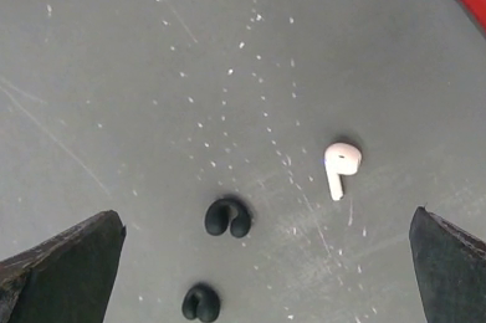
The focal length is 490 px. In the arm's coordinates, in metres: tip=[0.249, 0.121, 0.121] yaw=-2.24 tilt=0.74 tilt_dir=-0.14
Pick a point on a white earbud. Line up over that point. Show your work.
White earbud: at (343, 158)
Where the gripper would land: (355, 148)
Error right in the image ~ -0.005 m
Error up in the image ~ -0.004 m
Image right, in the arm's axes = (cos(yaw), sin(yaw)) = (cos(-2.24), sin(-2.24)) = (-0.620, -0.784)
Image up, in the arm's axes = (-sin(yaw), cos(yaw)) = (0.784, -0.620)
Move = error right * image right + error up * image up = -0.005 * (-0.620, -0.784) + (-0.004) * (0.784, -0.620) = (0.000, 0.006) m
Goal = tip + move = (0.249, 0.121) + (0.000, 0.006) = (0.249, 0.127) m
Length of the move = sqrt(0.000**2 + 0.006**2) = 0.006 m
Lined up before the move (within 0.02 m)? 0.006 < 0.02, so yes
